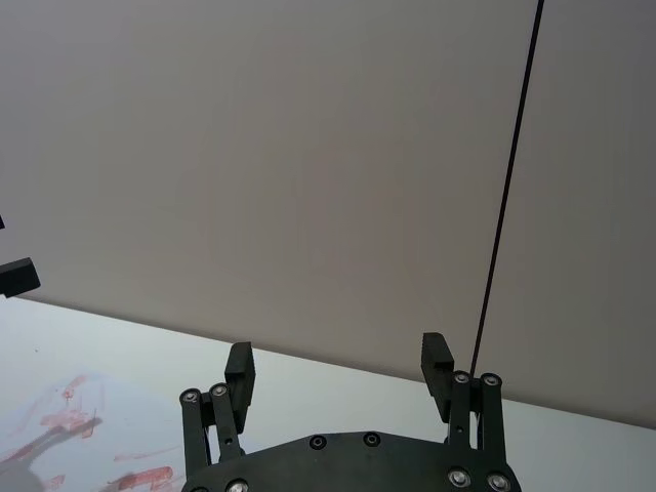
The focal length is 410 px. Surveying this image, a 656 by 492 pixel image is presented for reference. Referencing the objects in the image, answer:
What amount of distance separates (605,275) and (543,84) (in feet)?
0.554

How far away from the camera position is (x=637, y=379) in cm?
36.5

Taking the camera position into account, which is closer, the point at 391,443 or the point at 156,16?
the point at 391,443

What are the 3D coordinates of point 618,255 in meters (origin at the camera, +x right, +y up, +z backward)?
(0.243, -0.008, -0.333)

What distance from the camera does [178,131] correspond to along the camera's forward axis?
43.3cm

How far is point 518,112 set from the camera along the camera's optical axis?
32.2cm

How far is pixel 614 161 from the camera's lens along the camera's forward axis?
311 millimetres

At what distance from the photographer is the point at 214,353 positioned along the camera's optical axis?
48.9 centimetres

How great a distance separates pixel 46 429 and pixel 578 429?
0.513 m

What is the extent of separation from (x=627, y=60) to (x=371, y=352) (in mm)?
343

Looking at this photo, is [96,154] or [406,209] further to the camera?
[96,154]

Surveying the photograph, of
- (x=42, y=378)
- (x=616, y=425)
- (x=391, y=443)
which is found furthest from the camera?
(x=42, y=378)

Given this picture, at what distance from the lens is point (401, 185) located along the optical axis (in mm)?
375

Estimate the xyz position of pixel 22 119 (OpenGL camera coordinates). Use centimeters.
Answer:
(-38.1, 15.9, -49.8)

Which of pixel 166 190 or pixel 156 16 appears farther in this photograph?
pixel 166 190

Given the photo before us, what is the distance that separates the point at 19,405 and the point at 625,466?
0.583m

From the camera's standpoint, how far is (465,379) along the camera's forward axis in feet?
0.477

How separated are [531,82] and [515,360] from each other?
258 mm

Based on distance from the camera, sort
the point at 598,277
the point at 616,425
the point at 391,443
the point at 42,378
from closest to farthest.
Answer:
the point at 391,443 → the point at 598,277 → the point at 616,425 → the point at 42,378

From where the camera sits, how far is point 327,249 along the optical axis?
425mm

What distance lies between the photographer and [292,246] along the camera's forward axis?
43.8cm

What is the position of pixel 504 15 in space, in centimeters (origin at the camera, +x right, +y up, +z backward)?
(13.4, 17.5, -30.3)

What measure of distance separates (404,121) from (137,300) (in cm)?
41.9
